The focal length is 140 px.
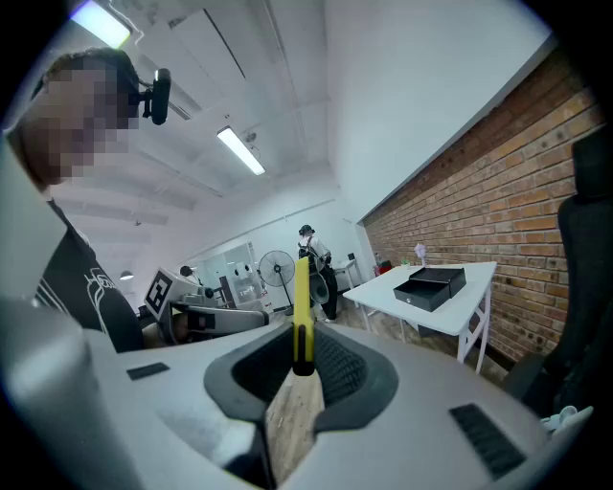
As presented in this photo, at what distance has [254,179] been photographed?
3.29 metres

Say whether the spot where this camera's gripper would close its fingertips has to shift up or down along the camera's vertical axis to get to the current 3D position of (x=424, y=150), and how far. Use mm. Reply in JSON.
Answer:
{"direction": "up", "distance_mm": 652}

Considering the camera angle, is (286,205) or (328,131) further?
(286,205)

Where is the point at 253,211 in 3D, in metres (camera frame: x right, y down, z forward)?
(-1.293, -0.858, 3.332)

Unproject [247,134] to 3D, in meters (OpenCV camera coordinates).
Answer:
(-0.805, -1.541, 1.595)

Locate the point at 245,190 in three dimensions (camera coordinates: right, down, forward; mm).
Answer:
(-1530, -1417, 3334)

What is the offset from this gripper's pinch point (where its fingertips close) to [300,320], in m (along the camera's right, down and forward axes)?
(0.002, 0.005, 0.002)

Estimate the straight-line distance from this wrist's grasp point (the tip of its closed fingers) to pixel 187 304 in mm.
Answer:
164

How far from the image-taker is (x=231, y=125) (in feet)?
5.08

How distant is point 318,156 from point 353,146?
5.130 ft

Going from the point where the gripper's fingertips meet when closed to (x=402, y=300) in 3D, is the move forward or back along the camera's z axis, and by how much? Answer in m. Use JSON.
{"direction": "forward", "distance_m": 0.466}

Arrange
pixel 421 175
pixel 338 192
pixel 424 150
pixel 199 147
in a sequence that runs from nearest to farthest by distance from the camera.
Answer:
pixel 424 150, pixel 421 175, pixel 199 147, pixel 338 192

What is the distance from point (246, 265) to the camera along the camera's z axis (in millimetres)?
3476

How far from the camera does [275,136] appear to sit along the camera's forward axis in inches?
80.25

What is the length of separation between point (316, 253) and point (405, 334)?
4.940 feet

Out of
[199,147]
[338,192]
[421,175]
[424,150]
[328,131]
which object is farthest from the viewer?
[338,192]

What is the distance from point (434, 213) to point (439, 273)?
678mm

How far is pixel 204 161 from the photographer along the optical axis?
2.10m

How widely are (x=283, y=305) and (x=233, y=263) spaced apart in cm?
170.9

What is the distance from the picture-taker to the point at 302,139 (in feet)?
7.43

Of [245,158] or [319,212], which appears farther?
[319,212]

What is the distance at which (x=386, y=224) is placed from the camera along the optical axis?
1.85m

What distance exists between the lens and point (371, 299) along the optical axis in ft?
2.46

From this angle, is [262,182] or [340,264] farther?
[262,182]

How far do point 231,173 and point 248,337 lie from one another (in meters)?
3.59

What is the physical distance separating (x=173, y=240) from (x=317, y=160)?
480.1 cm

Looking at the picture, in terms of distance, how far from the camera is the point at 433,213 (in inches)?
36.54
